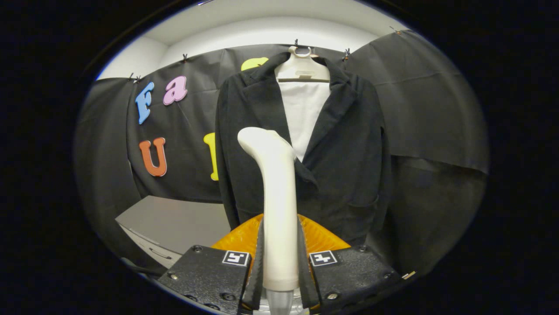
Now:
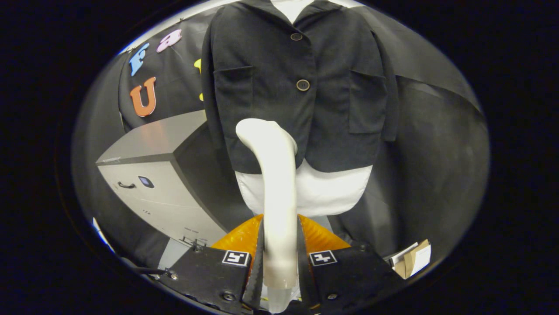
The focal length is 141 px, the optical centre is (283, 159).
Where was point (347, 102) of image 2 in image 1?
[343, 229]
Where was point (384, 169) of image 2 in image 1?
[381, 234]
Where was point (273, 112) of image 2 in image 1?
hidden
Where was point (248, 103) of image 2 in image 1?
hidden
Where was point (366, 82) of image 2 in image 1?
[362, 211]
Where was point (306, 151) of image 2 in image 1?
hidden
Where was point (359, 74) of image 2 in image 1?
[357, 207]
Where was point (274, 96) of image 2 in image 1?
hidden
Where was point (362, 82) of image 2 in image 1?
[358, 212]
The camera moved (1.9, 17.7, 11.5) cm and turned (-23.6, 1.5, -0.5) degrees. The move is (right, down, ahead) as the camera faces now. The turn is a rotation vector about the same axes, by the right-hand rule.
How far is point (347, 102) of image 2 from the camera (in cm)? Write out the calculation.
Match in image 1: (343, 229)
Lens distortion: too large to triangulate
Depth: about 20.7 cm
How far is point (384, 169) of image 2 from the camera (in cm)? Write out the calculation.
Match in image 1: (381, 234)
Lens distortion: too large to triangulate
Depth: about 57.1 cm
